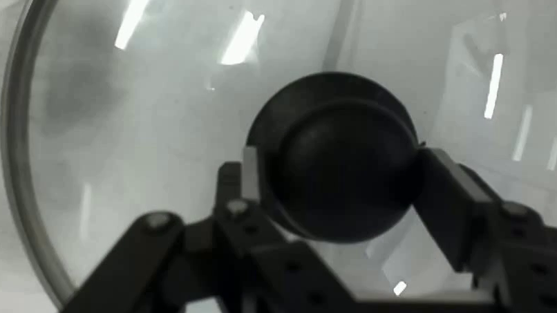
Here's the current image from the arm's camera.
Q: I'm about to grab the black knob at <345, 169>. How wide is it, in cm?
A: about 4.8 cm
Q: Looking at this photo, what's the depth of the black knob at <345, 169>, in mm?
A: about 148 mm
